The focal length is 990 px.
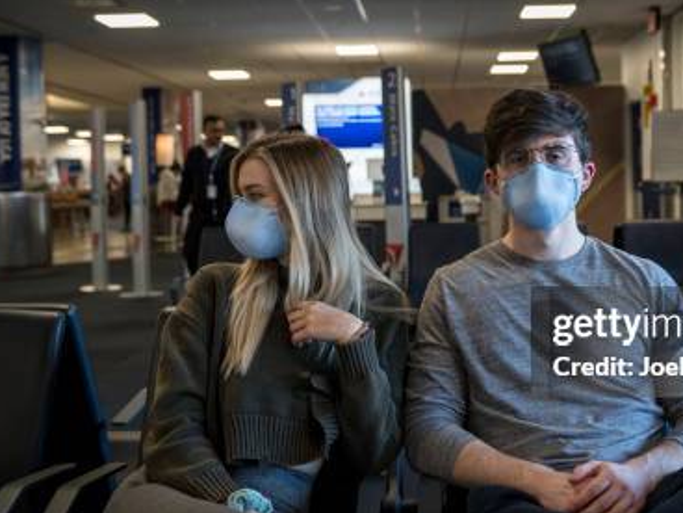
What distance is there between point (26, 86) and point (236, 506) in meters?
11.6

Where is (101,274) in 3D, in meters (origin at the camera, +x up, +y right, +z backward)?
(-0.17, -2.44, -10.40)

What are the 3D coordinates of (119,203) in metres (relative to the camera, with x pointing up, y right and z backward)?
(1.37, -5.68, -26.08)

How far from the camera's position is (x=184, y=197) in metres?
7.63

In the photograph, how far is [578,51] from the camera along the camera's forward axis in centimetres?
1198

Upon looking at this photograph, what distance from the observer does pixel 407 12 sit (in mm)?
10938

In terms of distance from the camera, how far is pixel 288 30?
12110 mm

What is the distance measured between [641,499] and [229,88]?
1754 centimetres

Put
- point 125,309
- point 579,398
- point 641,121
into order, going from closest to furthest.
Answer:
point 579,398 → point 125,309 → point 641,121

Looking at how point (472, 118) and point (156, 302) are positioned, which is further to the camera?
point (472, 118)

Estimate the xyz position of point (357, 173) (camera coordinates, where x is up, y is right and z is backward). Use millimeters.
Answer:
(669, 129, -8030)

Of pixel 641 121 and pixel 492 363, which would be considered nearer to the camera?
pixel 492 363

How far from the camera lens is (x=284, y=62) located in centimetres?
1503

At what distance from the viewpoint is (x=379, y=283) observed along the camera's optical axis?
79.2 inches

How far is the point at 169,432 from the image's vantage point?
1878 mm

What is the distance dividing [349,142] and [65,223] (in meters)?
19.3

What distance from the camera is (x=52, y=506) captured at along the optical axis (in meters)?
1.75

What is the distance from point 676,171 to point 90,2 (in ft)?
20.5

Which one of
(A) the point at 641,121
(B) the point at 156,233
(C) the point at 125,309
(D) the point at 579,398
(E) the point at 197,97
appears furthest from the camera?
(B) the point at 156,233

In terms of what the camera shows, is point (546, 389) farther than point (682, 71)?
No

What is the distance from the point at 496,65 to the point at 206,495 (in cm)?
1494

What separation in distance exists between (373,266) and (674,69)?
10383 mm

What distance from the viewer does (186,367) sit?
1933 mm
